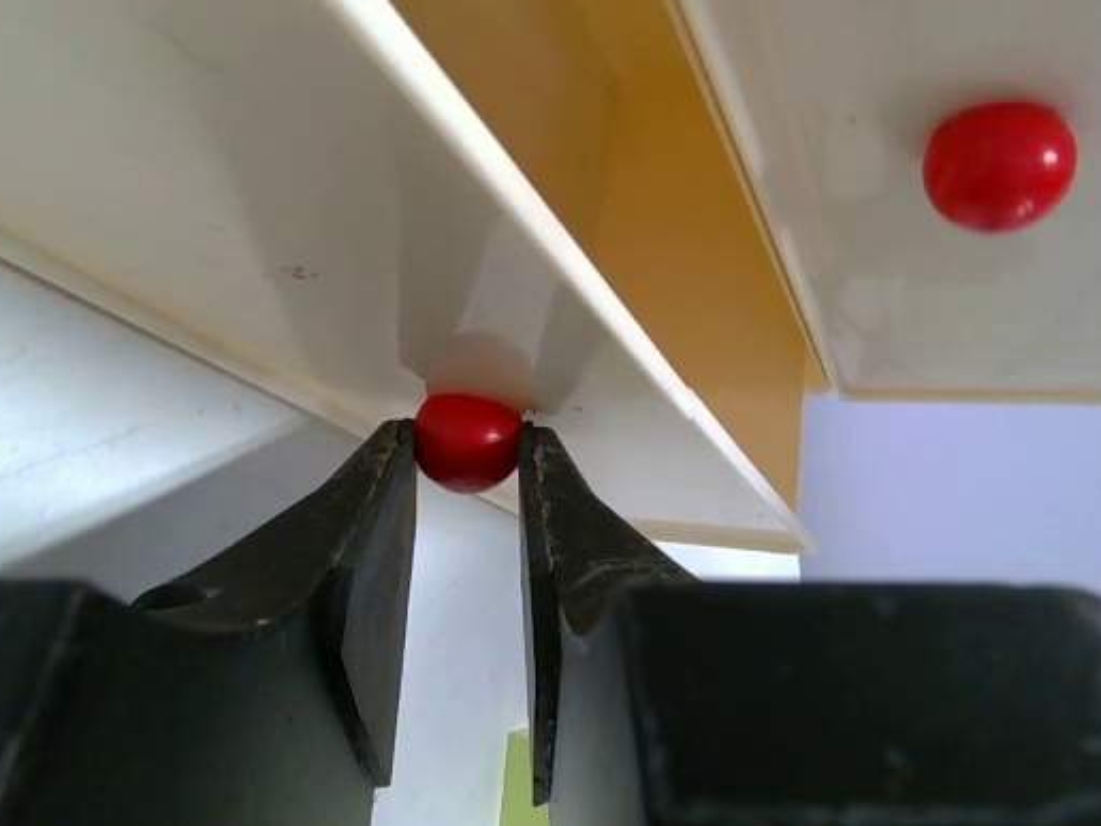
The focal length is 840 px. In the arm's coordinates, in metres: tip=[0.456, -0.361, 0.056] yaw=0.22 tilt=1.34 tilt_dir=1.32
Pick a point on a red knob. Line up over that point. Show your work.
Red knob: pixel (999, 161)
Where the gripper would land: (468, 443)
Gap right in the image ≈ -0.002 m
Gap up in the image ≈ 0.036 m
Image right, in the arm's axes = (cos(yaw), sin(yaw)) = (cos(0.22), sin(0.22)) = (0.976, 0.218)
Image up, in the arm's axes = (-sin(yaw), cos(yaw)) = (-0.218, 0.976)
Move = gap right · image right + gap up · image up = -0.002 · (0.976, 0.218) + 0.036 · (-0.218, 0.976) = (-0.010, 0.035) m
New position = tip + move = (0.456, -0.361) + (-0.010, 0.035) = (0.446, -0.326) m
Length of the move = √((-0.010)² + 0.035²) = 0.036 m
Already lined up (within 0.02 m)? 0.036 ≥ 0.02, so no
